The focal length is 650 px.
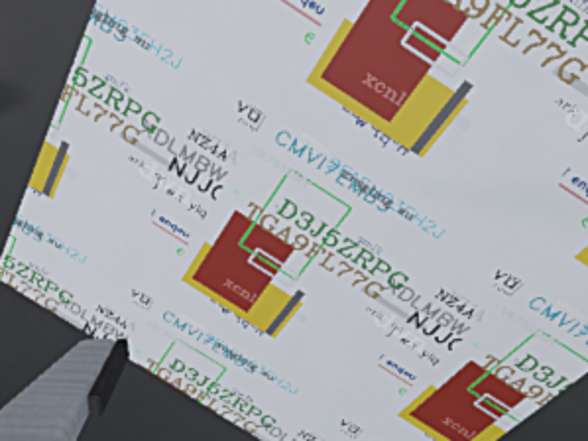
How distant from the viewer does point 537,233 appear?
0.208 m

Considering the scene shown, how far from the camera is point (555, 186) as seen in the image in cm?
19.8

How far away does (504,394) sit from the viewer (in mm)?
250

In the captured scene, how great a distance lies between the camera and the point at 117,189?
24.8 cm

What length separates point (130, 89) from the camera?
8.72 inches

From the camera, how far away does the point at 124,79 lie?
8.66 inches

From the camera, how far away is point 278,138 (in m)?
0.216
